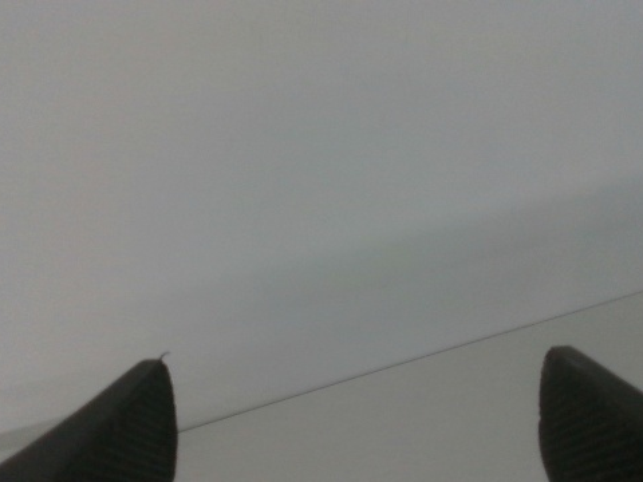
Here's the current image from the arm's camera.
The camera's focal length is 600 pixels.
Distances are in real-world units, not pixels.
the point at (529, 374) / the point at (66, 340) distance = 45.2 cm
the point at (529, 374) range from camera = 63.5 cm
depth reading for the point at (66, 340) = 50.4 cm
closest to lens, the point at (578, 315) or the point at (204, 240) = the point at (204, 240)
farthest of the point at (93, 434) and the point at (454, 51) = the point at (454, 51)
the point at (235, 411) camera distance = 61.9 cm
